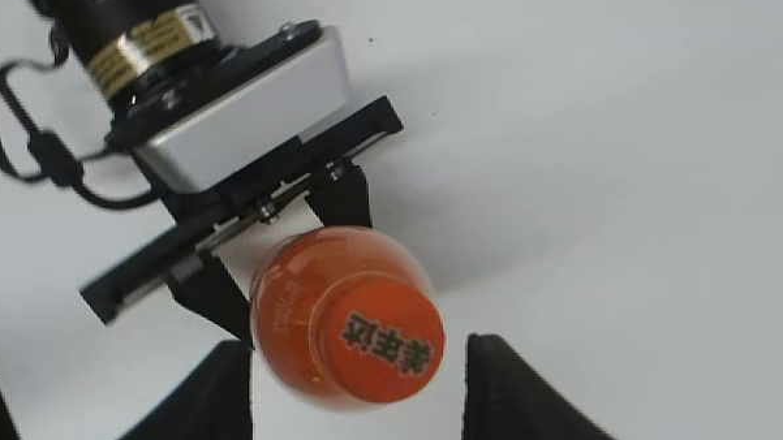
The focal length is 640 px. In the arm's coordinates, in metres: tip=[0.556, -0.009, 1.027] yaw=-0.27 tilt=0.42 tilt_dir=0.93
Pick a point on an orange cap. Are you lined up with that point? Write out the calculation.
Orange cap: at (379, 332)
Spot straight below the gripper: (343, 360)
Offset right in the picture ~ 0.009 m
Offset up in the picture ~ 0.007 m
Picture right, in the arm's axes = (cos(yaw), sin(yaw)) = (cos(-0.27), sin(-0.27)) = (0.964, -0.267)
Picture up, in the arm's axes = (-sin(yaw), cos(yaw)) = (0.267, 0.964)
Move = offset right * picture right + offset up * picture up = 0.009 * (0.964, -0.267) + 0.007 * (0.267, 0.964) = (0.011, 0.004) m
Target = tip + move = (0.556, -0.009) + (0.011, 0.004) = (0.567, -0.005) m
Distance to move = sqrt(0.011**2 + 0.004**2) = 0.012 m
Lined up (within 0.02 m)? 0.012 < 0.02, so yes
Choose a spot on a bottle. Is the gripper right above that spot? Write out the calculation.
Bottle: at (344, 315)
Spot straight below the gripper: (343, 360)
Offset right in the picture ~ 0.001 m
Offset up in the picture ~ 0.011 m
Picture right, in the arm's axes = (cos(yaw), sin(yaw)) = (cos(-0.27), sin(-0.27)) = (0.964, -0.267)
Picture up, in the arm's axes = (-sin(yaw), cos(yaw)) = (0.267, 0.964)
Move = offset right * picture right + offset up * picture up = 0.001 * (0.964, -0.267) + 0.011 * (0.267, 0.964) = (0.004, 0.010) m
Target = tip + move = (0.556, -0.009) + (0.004, 0.010) = (0.560, 0.001) m
Distance to move = sqrt(0.004**2 + 0.010**2) = 0.011 m
Lined up (within 0.02 m)? 0.011 < 0.02, so yes
